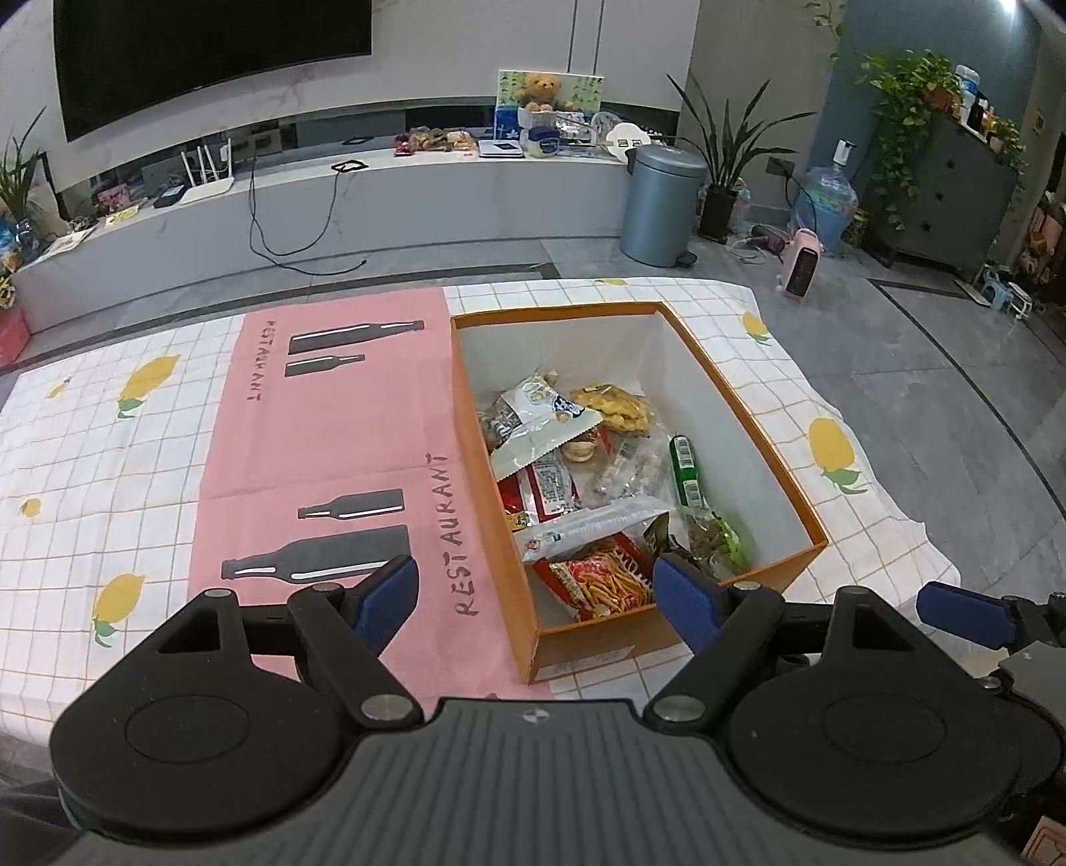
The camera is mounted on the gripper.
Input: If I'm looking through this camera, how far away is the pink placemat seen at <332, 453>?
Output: 0.445 m.
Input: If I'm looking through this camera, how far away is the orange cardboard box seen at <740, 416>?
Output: 0.368 m.
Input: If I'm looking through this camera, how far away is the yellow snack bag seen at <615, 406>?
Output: 0.433 m.
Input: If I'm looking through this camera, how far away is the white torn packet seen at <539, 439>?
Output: 0.395 m.
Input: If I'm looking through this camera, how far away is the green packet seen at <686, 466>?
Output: 0.431 m.
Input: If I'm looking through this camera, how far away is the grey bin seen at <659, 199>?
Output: 1.403 m.
